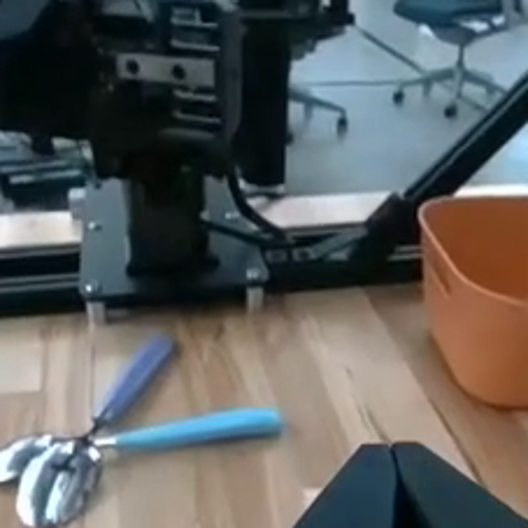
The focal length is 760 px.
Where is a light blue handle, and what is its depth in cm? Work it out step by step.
Position in the image: (233, 424)
Opposite edges: (105, 440), (281, 419)
Size in the image = √((281 − 105)² + (440 − 419)²) = 177 px
Real size ≈ 9.2 cm
Depth = focal length × real size ÷ size in the image = 760 × 9.2 ÷ 177 = 39.5 cm
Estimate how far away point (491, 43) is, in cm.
402.8
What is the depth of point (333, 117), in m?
3.64
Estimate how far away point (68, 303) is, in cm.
51.1
